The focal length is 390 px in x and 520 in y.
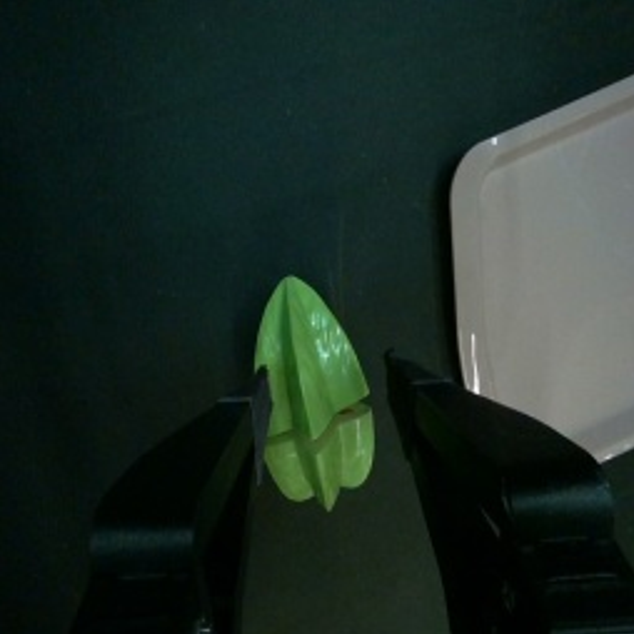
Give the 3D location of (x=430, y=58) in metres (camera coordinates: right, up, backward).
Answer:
(0.053, 0.091, -0.182)

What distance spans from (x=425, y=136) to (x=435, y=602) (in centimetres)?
19.6

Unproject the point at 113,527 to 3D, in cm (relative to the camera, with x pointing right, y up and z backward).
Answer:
(-3.7, -2.8, -7.0)

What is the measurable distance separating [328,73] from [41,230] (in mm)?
141

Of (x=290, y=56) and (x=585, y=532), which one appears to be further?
(x=290, y=56)

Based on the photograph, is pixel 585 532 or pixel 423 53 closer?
pixel 585 532

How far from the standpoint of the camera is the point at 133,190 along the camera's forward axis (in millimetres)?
178

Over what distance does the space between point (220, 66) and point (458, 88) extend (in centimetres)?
11.0

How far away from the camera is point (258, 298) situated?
0.626 ft

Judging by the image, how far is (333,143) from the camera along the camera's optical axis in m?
0.184

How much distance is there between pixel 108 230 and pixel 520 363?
8.46 inches

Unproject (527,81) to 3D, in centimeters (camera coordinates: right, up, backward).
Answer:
(10.2, 8.6, -18.7)

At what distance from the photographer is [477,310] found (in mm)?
202

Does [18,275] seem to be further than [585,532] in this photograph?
Yes

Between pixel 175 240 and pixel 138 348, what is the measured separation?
0.043 metres

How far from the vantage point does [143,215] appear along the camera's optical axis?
7.10 inches

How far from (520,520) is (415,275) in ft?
0.438

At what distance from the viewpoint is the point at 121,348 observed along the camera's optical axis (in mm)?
188

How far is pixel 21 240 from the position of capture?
6.96 inches

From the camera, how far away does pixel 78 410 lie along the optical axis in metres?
0.190

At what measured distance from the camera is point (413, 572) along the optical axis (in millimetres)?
222
